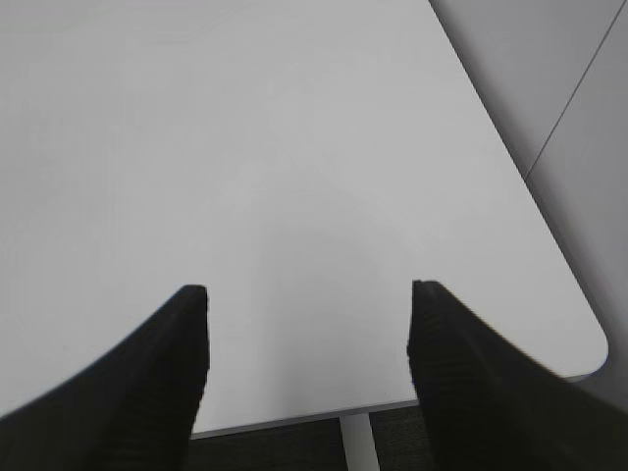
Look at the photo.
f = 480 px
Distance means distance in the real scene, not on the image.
**Next, the distance between point 147,165 and point 57,16. Answer in a sentence.**
The vector from point 147,165 to point 57,16 has a length of 27.9 centimeters.

**Tell me how far into the scene point 202,141 sits, measured from the camera. Answer in a sentence.**
The estimated depth of point 202,141 from the camera is 47.7 centimeters.

**Figure out whether point 124,290 or point 57,16 is nearer the camera. Answer in a sentence.**
Of point 57,16 and point 124,290, the lower depth value goes to point 124,290.

**Given point 92,130 and point 379,448, return the one closer to the camera. Answer in a sentence.**
Of point 92,130 and point 379,448, the camera is closer to point 92,130.

**What's the z-distance of point 147,165 from the camera? Answer in a sentence.**
From the lens, point 147,165 is about 45.7 centimeters away.

